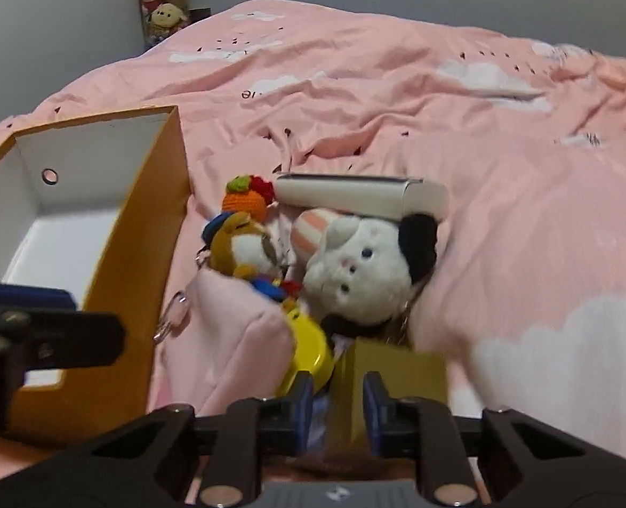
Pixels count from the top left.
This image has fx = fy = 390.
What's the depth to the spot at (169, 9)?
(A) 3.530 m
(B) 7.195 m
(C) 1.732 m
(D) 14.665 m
C
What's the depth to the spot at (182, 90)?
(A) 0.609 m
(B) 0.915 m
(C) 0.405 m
A
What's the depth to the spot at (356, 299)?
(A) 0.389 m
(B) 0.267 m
B
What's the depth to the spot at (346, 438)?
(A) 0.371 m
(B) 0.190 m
B
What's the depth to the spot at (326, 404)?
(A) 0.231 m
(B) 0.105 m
A
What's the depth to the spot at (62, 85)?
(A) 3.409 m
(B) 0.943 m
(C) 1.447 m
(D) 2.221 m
C
